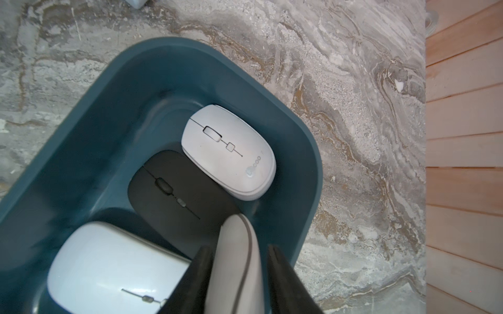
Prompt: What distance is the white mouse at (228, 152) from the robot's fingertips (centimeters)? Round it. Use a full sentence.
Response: The distance from the fingertips to the white mouse at (228, 152) is 8 centimeters.

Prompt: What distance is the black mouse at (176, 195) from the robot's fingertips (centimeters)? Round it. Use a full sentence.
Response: The distance from the fingertips to the black mouse at (176, 195) is 8 centimeters.

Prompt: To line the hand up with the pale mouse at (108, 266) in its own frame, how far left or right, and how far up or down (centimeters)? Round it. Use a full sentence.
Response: To center the pale mouse at (108, 266) on the tool axis, the gripper moves 10 centimeters left and 4 centimeters down.

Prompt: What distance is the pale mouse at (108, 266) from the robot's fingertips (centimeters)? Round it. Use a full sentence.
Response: The distance from the fingertips to the pale mouse at (108, 266) is 10 centimeters.

